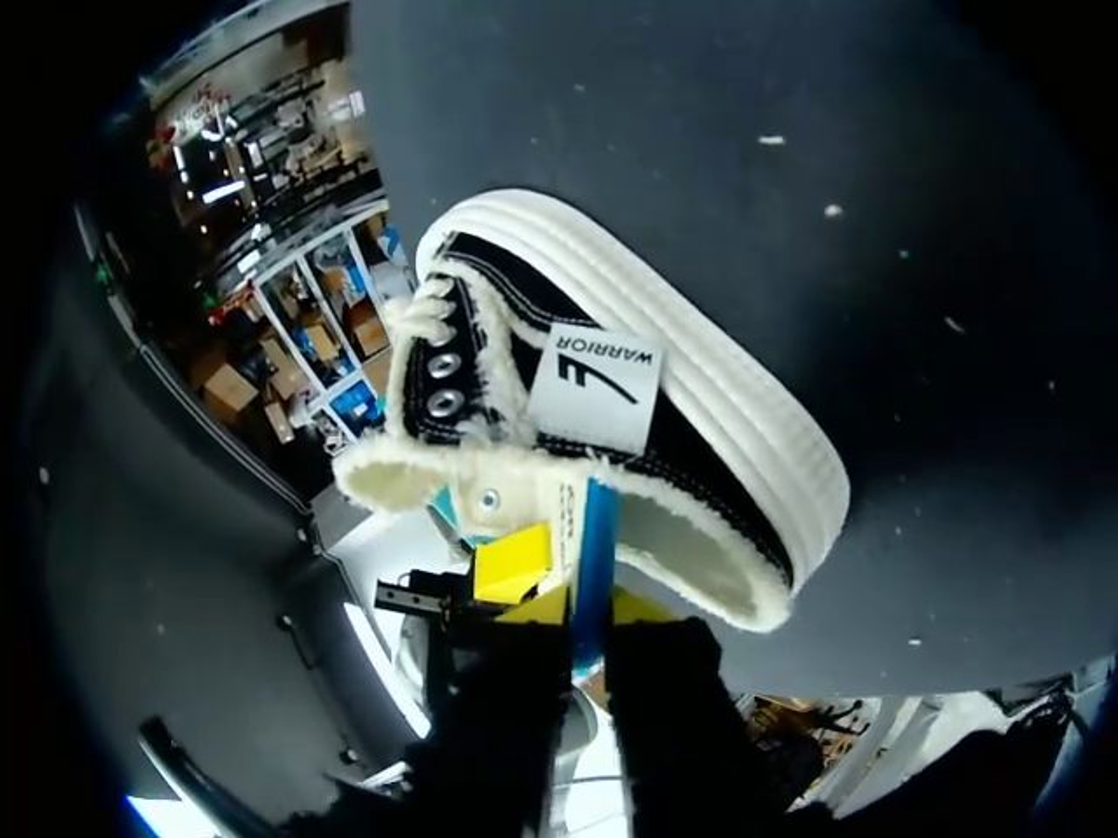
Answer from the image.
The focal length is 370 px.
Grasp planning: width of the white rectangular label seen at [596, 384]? 3.5 cm
